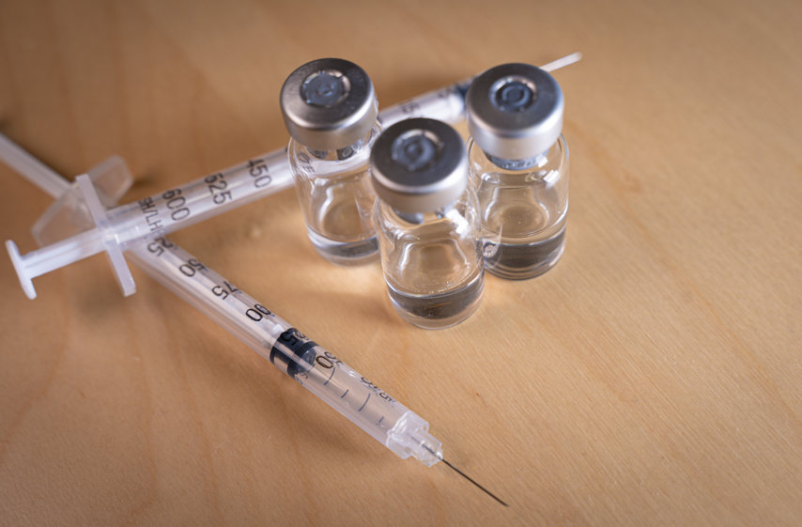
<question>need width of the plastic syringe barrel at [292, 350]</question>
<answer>It measures about 6 mm.</answer>
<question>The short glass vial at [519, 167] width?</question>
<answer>Probably around 14 mm.</answer>
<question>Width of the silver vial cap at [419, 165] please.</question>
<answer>Something like 13 mm.</answer>
